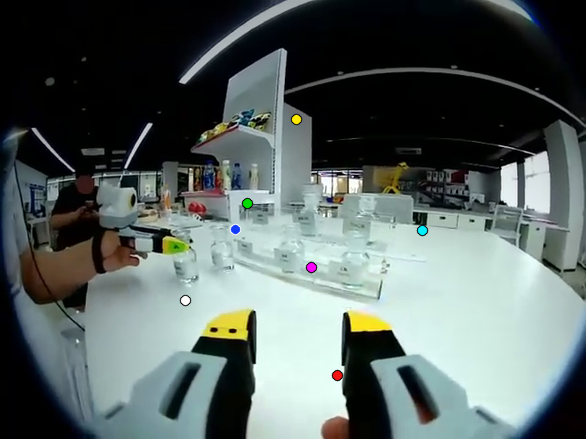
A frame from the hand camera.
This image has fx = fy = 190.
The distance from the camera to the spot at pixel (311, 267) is 0.323 meters.
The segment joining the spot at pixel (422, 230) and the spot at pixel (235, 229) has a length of 0.843 meters.
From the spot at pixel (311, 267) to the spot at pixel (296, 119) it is 3.531 meters.
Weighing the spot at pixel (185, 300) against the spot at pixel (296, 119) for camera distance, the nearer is the spot at pixel (185, 300).
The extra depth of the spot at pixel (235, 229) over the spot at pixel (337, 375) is 0.670 meters.
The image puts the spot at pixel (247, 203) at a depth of 1.067 meters.
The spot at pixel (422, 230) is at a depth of 0.768 meters.
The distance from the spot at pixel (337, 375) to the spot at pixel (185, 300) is 0.231 meters.
